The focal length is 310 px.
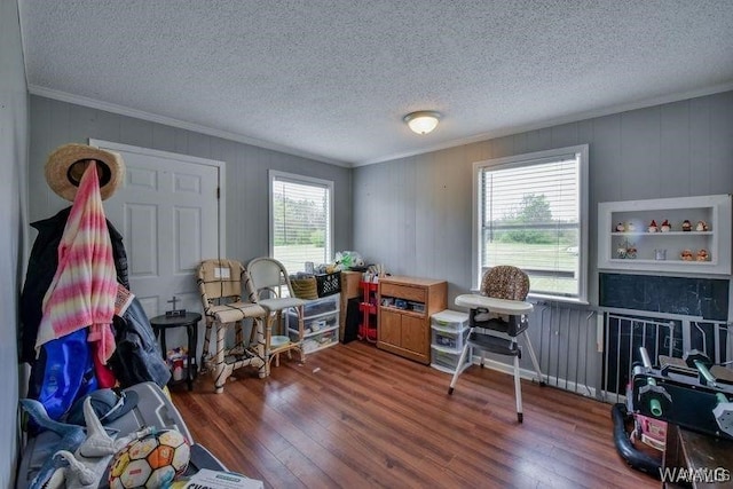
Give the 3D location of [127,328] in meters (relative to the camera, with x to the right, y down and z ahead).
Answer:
(-1.26, 0.44, 1.63)

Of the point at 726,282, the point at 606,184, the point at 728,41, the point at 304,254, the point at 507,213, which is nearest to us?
the point at 728,41

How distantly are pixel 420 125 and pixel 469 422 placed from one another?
234 centimetres

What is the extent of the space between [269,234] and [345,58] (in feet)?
7.22

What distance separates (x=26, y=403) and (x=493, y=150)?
141 inches

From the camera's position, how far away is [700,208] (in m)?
2.20

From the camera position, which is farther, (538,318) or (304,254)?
(304,254)

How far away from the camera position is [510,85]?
2.14 meters

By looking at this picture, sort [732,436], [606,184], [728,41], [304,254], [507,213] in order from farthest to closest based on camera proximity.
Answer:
1. [304,254]
2. [507,213]
3. [606,184]
4. [728,41]
5. [732,436]

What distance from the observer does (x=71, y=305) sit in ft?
4.35

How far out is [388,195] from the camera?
4.07m

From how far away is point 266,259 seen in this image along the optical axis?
3.39 metres

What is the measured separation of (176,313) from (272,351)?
914 millimetres

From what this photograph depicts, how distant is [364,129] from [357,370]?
93.6 inches

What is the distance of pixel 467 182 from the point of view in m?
3.33

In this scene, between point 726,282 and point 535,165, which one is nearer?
point 726,282

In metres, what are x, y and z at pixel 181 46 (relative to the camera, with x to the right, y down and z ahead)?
(-1.04, -1.11, 1.73)

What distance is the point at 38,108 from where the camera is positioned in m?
2.22

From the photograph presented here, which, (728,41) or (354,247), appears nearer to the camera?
(728,41)

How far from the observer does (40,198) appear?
2197mm

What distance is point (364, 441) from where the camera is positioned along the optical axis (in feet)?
6.54

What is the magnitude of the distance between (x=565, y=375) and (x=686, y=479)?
1.61 m

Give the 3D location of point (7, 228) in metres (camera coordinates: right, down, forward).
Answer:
(-1.35, -0.06, 1.16)
